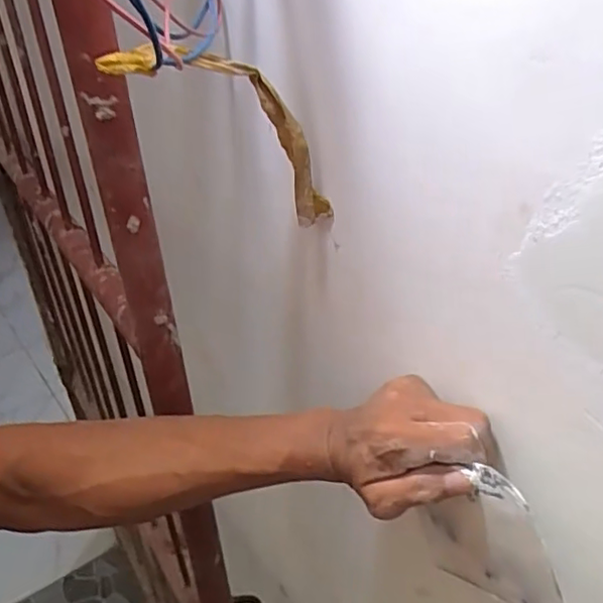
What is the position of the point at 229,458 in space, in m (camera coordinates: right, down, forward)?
(-0.049, 0.107, 0.427)

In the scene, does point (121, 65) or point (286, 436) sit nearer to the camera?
point (121, 65)

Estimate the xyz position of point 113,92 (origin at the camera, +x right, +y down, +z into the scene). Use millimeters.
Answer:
(-108, -121, 362)

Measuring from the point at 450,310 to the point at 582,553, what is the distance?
15.7 centimetres

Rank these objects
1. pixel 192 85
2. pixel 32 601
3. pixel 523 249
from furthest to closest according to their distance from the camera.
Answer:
1. pixel 32 601
2. pixel 192 85
3. pixel 523 249

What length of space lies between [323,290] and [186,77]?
7.74 inches

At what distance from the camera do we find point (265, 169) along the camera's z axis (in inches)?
19.35

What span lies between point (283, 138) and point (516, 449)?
241 mm

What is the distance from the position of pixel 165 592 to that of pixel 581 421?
102.7 cm

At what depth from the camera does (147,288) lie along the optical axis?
0.429 metres

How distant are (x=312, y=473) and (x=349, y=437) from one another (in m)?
0.045

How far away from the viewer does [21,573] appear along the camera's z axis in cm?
147.8

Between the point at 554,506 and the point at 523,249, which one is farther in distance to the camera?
the point at 554,506

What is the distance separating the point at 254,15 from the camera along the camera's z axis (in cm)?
40.8

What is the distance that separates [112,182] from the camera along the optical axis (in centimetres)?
38.1

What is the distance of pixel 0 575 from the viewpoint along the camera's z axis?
4.812ft

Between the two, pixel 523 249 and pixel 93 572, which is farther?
pixel 93 572

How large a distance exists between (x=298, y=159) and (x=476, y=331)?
0.509 ft

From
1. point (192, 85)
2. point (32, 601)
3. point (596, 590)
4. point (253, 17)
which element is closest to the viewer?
point (596, 590)

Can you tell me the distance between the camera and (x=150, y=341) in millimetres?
455

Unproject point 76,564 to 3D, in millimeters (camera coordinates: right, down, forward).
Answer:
(-542, 631, 1512)

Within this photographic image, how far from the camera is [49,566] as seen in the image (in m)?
1.495

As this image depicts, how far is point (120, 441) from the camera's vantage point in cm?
42.8
